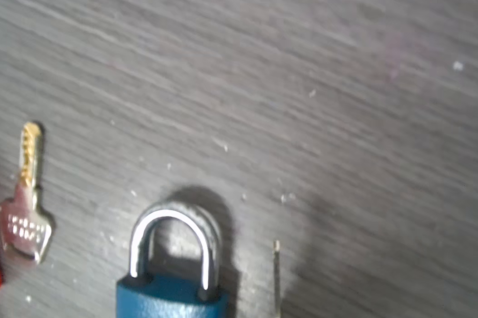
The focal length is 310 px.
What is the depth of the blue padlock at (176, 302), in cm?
10.1
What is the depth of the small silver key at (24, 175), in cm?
11.7
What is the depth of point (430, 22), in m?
0.083
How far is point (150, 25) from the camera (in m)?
0.098
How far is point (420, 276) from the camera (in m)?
0.094
